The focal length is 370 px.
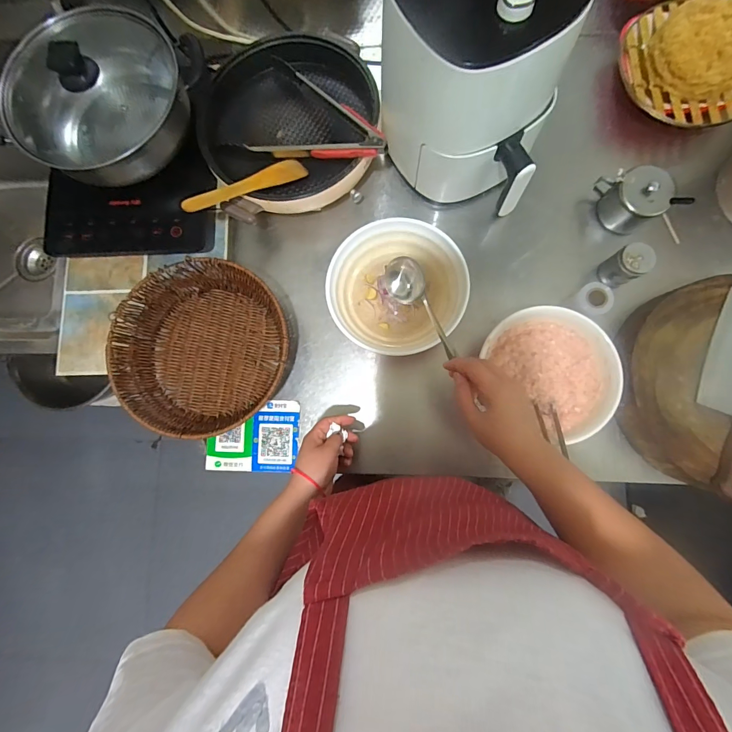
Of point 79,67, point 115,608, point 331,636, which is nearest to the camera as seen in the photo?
point 331,636

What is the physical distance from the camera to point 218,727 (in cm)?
18.6

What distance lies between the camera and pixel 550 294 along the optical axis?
0.631m

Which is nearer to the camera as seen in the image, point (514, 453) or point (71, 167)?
point (514, 453)

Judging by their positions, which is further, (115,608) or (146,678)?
(115,608)

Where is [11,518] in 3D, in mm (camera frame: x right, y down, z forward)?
(-1354, 582, 1411)

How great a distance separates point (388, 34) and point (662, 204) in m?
0.462

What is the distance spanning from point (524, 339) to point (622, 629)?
40.1cm

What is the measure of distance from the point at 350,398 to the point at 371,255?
236mm

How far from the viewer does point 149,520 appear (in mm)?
1412

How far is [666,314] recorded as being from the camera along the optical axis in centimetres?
53.7

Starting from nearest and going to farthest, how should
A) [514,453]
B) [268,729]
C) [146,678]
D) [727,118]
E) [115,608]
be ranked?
[268,729] < [146,678] < [514,453] < [727,118] < [115,608]

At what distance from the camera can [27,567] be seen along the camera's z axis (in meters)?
1.397

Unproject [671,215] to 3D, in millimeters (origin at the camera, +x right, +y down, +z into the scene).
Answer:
(494, -244, 597)

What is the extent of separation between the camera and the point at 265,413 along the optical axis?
63.9 centimetres

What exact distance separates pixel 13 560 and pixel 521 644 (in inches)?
76.48

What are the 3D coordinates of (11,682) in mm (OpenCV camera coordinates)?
(-1263, 1129, 1317)

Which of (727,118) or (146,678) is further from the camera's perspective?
(727,118)

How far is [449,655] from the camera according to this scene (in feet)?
0.650

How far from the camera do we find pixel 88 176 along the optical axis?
0.601 metres

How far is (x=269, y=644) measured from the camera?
0.221 meters

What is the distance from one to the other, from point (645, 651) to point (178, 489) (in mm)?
1542

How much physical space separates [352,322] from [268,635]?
1.373 ft
